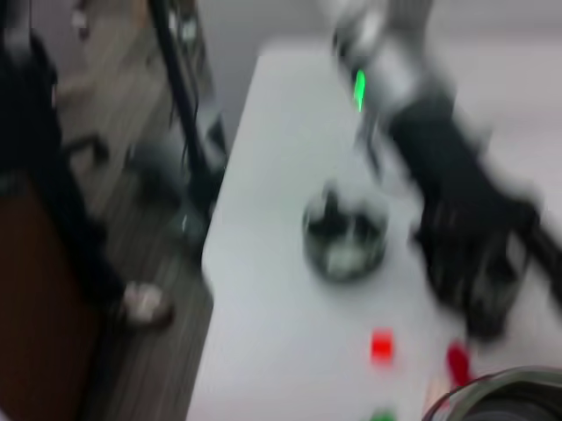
Question: What's the depth to the spot at pixel (104, 17)? Report lengths in cm.
Answer: I'd say 276 centimeters.

Question: Say the depth of the spot at pixel (289, 267). Report lengths in cm.
Answer: Roughly 49 centimeters from the viewpoint.

Question: Between the spot at pixel (86, 169) and the spot at pixel (49, 353), what's closest to the camera?
Answer: the spot at pixel (49, 353)

Question: Give me the range from the camera to the spot at pixel (149, 290). Report lengths in cm.
Answer: Around 143 centimeters.

Question: Compute the depth of the spot at pixel (51, 309) in camera coordinates. Report lengths in cm.
Answer: That's 109 centimeters.

Question: Could you estimate how far the spot at pixel (109, 403) is from the camera? Report lengths in cm.
Answer: Approximately 124 centimeters.

Question: Compute the norm of the vector from the spot at pixel (49, 353) to the spot at pixel (289, 267). Report lengths in cm.
Answer: Around 79 centimeters, point to point.

